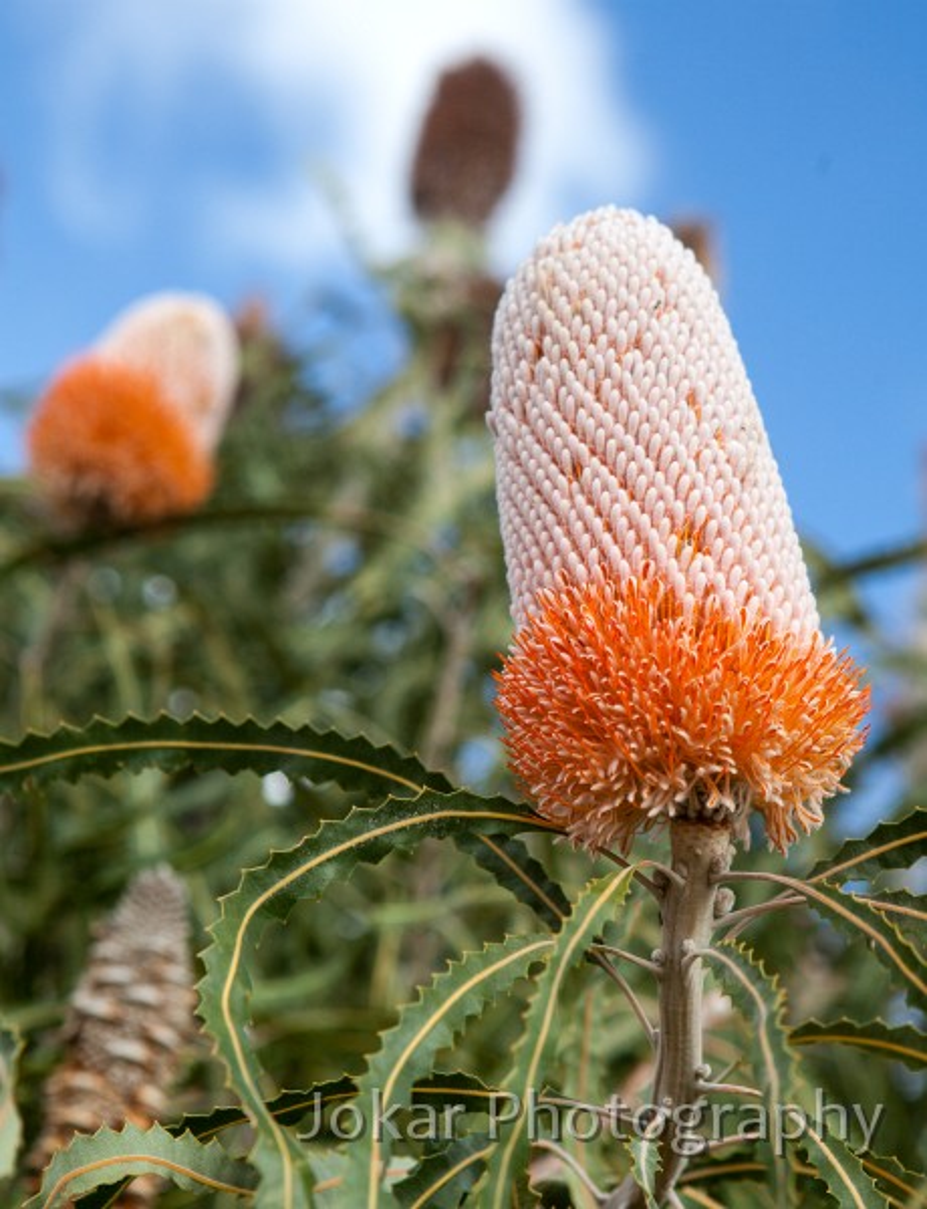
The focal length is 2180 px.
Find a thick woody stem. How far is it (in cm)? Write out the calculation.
Pixel: (682, 990)
Opposite edges: (657, 1199), (702, 825)
Apparent size = sqrt((702 - 657)**2 + (1199 - 825)**2) = 377 px
True size ~ 8.3 cm
Distance from the camera = focal length * true size / apparent size = 2180 * 8.3 / 377 = 48.0 cm
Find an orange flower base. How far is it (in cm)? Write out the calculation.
Pixel: (672, 714)
Opposite edges: (498, 694), (861, 738)
Apparent size = sqrt((861 - 498)**2 + (738 - 694)**2) = 366 px
True size ~ 7.8 cm
Distance from the camera = focal length * true size / apparent size = 2180 * 7.8 / 366 = 46.5 cm
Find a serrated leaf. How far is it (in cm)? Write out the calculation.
Pixel: (424, 1046)
Opposite edges: (343, 1193), (510, 937)
Apparent size = sqrt((510 - 343)**2 + (1193 - 937)**2) = 306 px
True size ~ 6.2 cm
Distance from the camera = focal length * true size / apparent size = 2180 * 6.2 / 306 = 44.2 cm
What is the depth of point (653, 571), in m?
0.47
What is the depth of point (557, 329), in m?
0.51
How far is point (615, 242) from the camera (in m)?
0.52
